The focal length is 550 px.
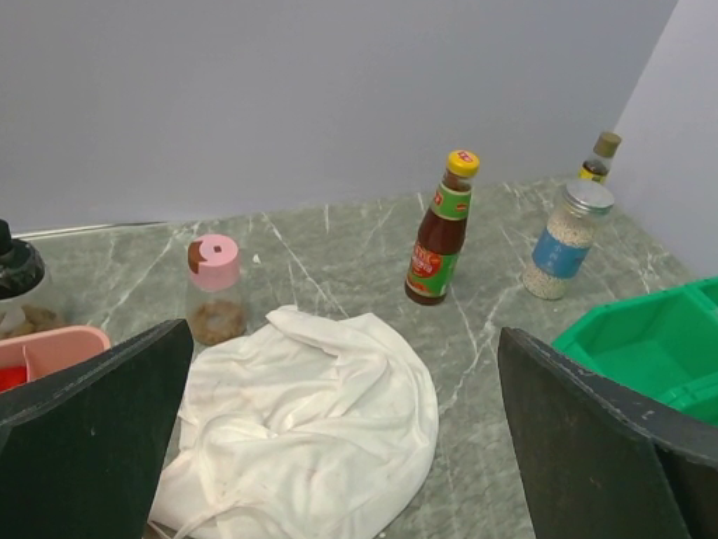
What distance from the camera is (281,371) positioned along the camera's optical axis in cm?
54.6

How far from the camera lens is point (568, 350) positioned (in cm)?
58.3

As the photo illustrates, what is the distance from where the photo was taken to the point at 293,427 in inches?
19.57

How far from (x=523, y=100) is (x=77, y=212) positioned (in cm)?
62.5

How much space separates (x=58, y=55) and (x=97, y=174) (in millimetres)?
143

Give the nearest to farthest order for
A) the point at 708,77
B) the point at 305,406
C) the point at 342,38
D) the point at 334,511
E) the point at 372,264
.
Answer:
the point at 334,511 → the point at 305,406 → the point at 342,38 → the point at 372,264 → the point at 708,77

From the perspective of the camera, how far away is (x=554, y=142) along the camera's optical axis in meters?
0.884

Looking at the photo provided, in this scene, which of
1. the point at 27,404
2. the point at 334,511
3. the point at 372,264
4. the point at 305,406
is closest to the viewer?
the point at 27,404

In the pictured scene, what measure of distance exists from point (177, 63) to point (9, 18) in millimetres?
154

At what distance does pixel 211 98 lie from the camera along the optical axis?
0.632 m

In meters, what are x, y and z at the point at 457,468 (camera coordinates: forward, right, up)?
(0.509, 0.092, -0.185)

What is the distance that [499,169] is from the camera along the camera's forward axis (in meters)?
0.879

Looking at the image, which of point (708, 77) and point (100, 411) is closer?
point (100, 411)

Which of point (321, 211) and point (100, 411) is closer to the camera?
point (100, 411)

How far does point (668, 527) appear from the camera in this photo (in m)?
0.065

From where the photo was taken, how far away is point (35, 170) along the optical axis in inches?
24.39

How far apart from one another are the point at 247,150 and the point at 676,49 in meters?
0.637

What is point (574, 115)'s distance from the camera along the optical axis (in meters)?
0.858

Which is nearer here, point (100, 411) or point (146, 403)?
point (100, 411)

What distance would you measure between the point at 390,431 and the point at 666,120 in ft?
2.158

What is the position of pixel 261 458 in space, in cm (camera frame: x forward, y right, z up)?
(45.6, -8.1, -15.7)

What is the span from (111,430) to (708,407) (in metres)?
0.592

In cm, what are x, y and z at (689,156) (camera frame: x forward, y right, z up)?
(80.1, 48.9, 16.7)
